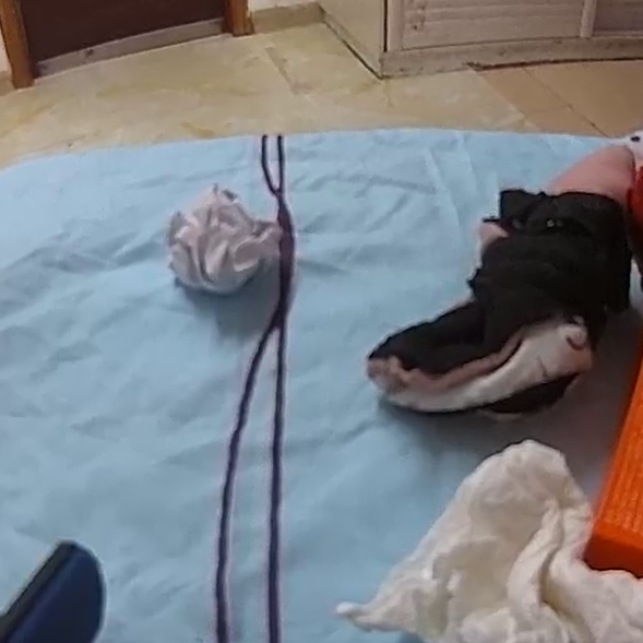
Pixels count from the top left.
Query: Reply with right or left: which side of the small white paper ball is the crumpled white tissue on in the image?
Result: Right.
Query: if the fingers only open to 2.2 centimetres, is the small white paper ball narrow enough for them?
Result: Nope.
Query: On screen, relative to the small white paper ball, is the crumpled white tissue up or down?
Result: Down.
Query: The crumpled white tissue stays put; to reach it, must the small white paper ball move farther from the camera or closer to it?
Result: Closer.
